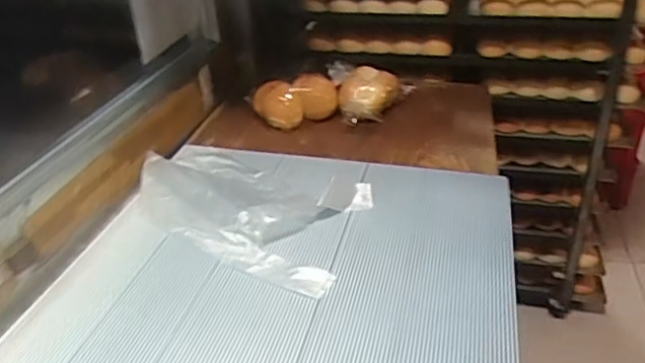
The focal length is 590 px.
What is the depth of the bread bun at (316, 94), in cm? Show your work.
Opposite edges: (290, 90), (337, 90)
True size ≈ 10.0 cm
Apparent size = 337 - 290 = 47 px
Depth = focal length × true size / apparent size = 590 × 10.0 / 47 = 125.5 cm
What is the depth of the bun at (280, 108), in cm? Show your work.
Opposite edges: (251, 105), (302, 105)
True size ≈ 11.0 cm
Apparent size = 302 - 251 = 51 px
Depth = focal length × true size / apparent size = 590 × 11.0 / 51 = 127.3 cm
